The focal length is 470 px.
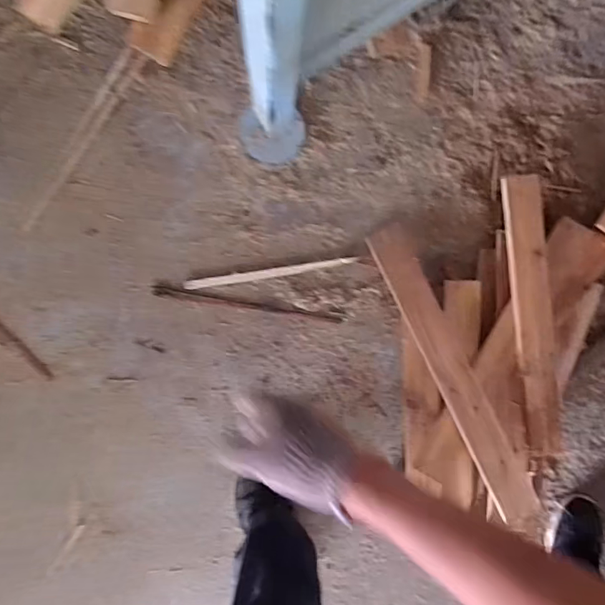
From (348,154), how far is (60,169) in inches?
20.03

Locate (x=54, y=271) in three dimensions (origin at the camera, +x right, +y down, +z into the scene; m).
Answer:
(-0.437, -0.054, 0.830)

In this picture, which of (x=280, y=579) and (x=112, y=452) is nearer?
(x=280, y=579)

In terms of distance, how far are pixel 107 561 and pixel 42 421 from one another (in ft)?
0.972

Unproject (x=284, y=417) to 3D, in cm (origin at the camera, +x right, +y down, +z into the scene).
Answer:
(-1.6, 10.5, 43.1)

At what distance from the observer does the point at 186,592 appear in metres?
0.926

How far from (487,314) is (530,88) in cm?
43.0

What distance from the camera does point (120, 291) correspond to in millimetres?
854

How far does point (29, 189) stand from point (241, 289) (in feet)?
1.314

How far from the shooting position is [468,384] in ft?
2.642

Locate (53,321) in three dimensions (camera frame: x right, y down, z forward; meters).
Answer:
(-0.443, 0.034, 0.839)

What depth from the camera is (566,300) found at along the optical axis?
0.866 meters

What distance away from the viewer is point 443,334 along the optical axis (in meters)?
0.830

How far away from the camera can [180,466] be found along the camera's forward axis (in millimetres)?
892

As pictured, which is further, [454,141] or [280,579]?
[454,141]

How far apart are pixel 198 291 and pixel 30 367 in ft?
1.090

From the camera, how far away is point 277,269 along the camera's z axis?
2.856 feet

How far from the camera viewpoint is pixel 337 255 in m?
0.876

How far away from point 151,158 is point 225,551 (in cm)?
75.4

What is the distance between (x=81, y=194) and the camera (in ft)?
2.726
